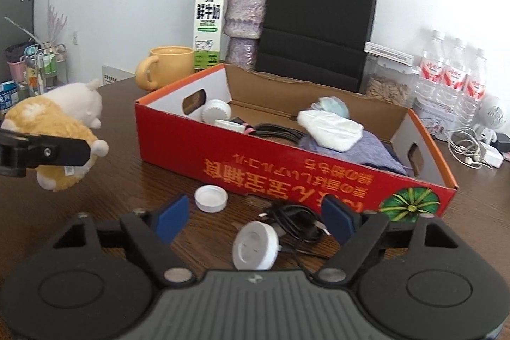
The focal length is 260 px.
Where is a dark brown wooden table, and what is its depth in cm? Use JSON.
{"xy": [79, 198], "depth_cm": 21.3}
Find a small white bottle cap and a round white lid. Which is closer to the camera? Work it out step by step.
Small white bottle cap: pixel (210, 198), depth ≈ 23.7 cm
Round white lid: pixel (217, 111), depth ≈ 35.8 cm
Comparison: 23.7 < 35.8
Closer to the camera: small white bottle cap
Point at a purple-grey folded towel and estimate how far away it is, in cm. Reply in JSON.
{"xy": [361, 150], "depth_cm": 25.2}
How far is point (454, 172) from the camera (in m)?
0.349
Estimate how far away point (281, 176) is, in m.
0.228
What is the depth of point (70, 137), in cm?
15.1
